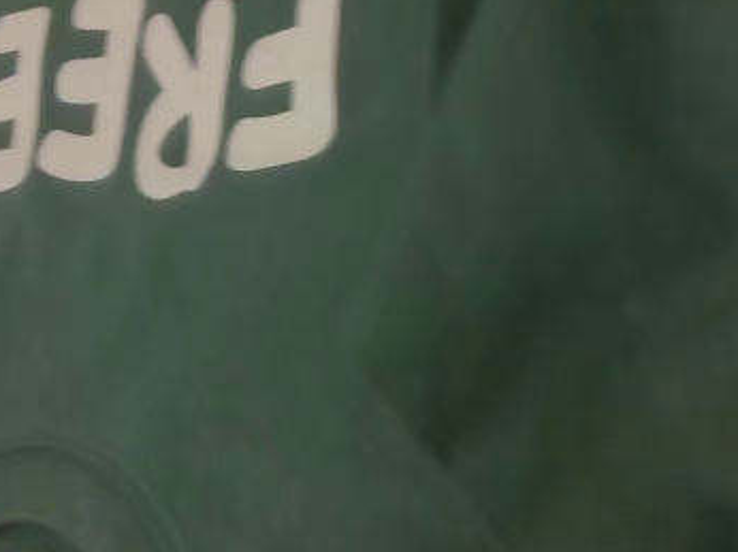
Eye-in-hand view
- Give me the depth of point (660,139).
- 0.220 m
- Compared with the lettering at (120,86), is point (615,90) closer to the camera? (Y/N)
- Y
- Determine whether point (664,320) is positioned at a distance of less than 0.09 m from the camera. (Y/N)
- N
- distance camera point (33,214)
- 0.356 m
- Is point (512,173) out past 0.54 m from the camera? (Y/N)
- N
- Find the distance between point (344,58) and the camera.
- 0.283 m
